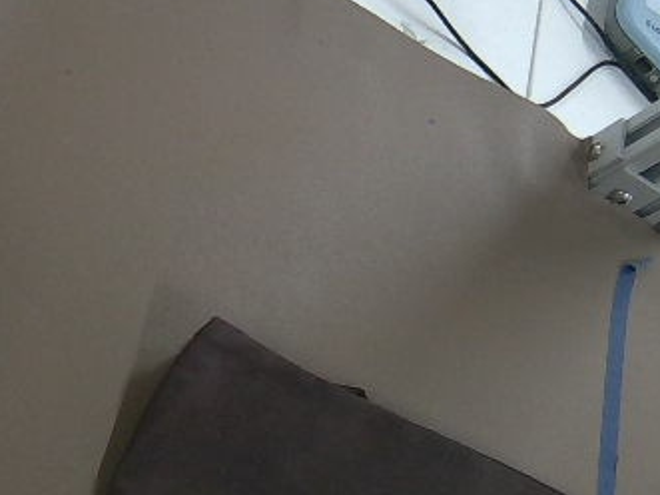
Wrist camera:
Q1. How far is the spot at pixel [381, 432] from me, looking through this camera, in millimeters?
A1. The spot at pixel [381, 432] sits about 359 mm away.

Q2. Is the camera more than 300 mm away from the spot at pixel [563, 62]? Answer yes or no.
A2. yes

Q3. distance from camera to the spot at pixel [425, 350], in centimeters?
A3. Estimated at 38.7 cm.

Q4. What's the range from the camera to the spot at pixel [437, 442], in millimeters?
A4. 371 mm, roughly.

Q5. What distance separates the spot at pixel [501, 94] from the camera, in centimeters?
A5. Looks like 47.4 cm.

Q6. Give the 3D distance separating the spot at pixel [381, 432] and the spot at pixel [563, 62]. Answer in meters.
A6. About 0.419 m, straight-line.

